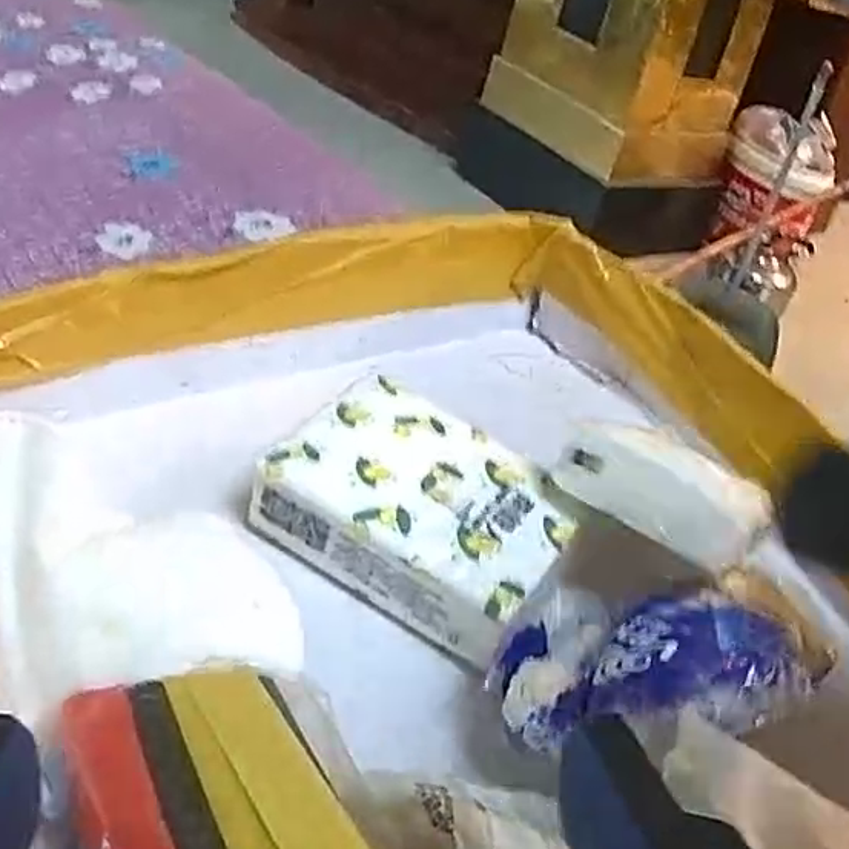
Q1. When swapping the lemon-print tissue pack @ column 403, row 527 and the cream sponge block @ column 665, row 492, which object travels toward the right of the frame: the cream sponge block @ column 665, row 492 or the lemon-print tissue pack @ column 403, row 527?
A1. the lemon-print tissue pack

Q2. Shifting the lemon-print tissue pack @ column 403, row 527 which way, right or left in the camera view, would widen the horizontal gap between it and the cream sponge block @ column 665, row 492?
A2. left

